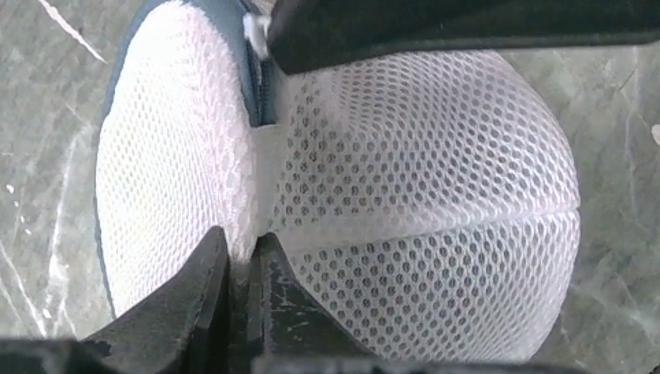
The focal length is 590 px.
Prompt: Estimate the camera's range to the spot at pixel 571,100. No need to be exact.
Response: 12 inches.

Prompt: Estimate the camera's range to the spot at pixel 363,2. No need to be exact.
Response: 5 inches.

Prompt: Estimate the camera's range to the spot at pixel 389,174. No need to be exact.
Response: 7 inches.

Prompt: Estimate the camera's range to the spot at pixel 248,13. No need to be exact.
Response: 6 inches.

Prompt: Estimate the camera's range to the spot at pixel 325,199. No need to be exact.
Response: 6 inches.

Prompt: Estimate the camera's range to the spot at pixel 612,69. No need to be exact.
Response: 12 inches.

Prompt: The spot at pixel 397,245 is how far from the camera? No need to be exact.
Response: 7 inches.

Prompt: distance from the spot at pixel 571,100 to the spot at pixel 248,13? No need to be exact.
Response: 9 inches.

